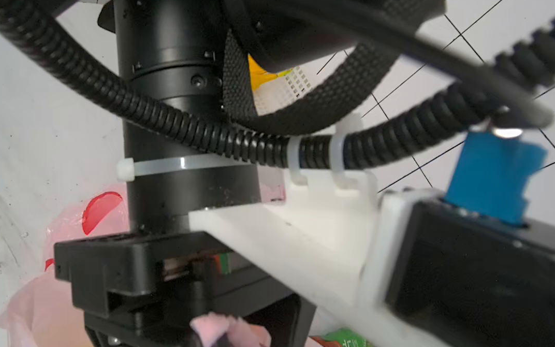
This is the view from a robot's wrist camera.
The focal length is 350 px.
Camera distance of the spot at x=44, y=166? Use cm. Answer in JSON. Answer: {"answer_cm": 40.8}
please estimate depth for the spot at x=522, y=0
Use cm. Answer in JSON. Answer: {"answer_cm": 55.1}
What's the camera-distance offset of the spot at x=206, y=104 beyond the spot at x=358, y=311? Use cm. Answer in JSON. Answer: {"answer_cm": 3.5}
Depth difference? the spot at x=70, y=274 vs. the spot at x=499, y=228. Use cm. Answer in JSON. Answer: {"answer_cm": 3.1}
What is the depth value of the spot at x=428, y=260? Use cm. Answer in JSON. Answer: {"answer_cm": 8.3}
